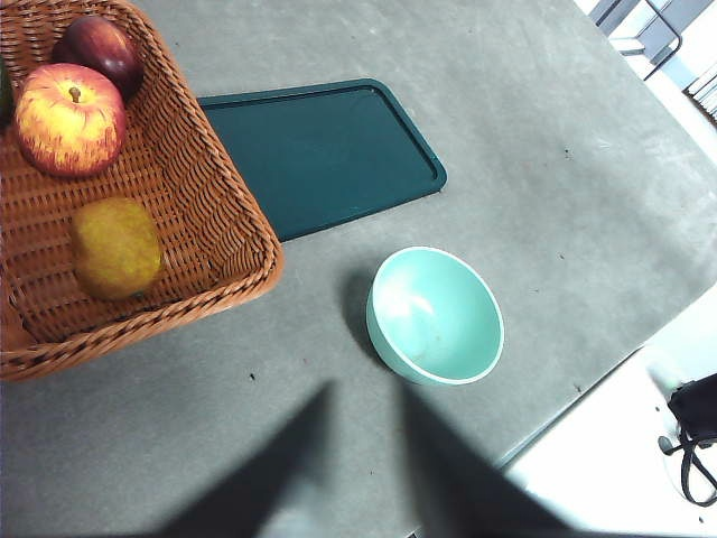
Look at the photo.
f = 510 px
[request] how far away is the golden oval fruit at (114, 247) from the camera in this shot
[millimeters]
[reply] 324 millimeters
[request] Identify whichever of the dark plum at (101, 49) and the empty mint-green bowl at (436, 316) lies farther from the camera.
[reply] the empty mint-green bowl
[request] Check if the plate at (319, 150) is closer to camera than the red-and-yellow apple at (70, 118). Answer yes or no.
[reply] no
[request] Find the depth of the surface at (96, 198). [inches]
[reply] 15.2 inches
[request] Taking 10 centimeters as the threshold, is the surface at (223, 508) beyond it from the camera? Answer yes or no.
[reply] no
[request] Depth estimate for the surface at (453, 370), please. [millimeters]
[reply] 420 millimeters
